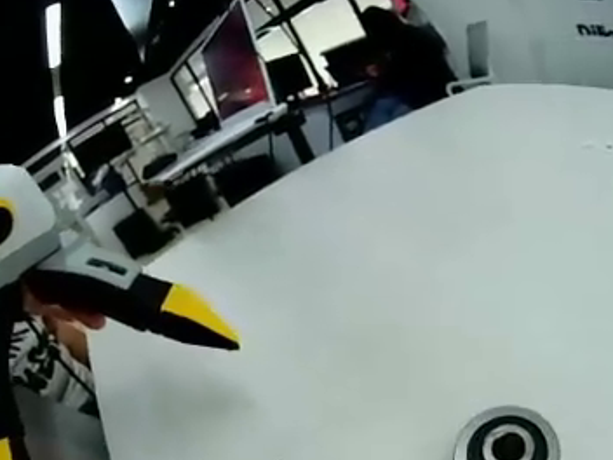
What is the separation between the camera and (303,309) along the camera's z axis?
25.8 cm

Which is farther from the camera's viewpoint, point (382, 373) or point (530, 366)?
point (382, 373)

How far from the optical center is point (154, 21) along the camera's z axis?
2.149 feet

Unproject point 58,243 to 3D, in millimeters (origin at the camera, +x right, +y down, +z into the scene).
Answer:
(-141, -1, 180)

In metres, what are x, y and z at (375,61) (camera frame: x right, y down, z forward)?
(0.414, -1.015, 2.007)

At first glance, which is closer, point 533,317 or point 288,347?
point 533,317

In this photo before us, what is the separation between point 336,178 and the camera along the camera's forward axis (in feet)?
1.73

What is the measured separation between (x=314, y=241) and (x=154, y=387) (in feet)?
0.65

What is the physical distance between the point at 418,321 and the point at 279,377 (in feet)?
0.29

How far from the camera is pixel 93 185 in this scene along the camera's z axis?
3304 mm

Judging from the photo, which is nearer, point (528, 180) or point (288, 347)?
point (288, 347)

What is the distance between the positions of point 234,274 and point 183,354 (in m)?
0.11

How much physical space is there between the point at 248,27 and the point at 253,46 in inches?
1.61

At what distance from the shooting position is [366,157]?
578 millimetres

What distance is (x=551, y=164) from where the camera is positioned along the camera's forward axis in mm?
346

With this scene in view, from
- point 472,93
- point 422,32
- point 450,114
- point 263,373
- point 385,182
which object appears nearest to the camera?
point 263,373

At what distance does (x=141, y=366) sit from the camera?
10.45 inches

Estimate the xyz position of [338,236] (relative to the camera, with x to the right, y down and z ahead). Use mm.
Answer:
(30, 5, 349)

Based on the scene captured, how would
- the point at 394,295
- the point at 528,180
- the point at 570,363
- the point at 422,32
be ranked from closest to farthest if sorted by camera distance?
1. the point at 570,363
2. the point at 394,295
3. the point at 528,180
4. the point at 422,32

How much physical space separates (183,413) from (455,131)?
22.19 inches

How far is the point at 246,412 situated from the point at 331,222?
23.4 centimetres

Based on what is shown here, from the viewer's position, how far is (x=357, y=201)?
0.41 metres

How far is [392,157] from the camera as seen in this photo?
0.53m
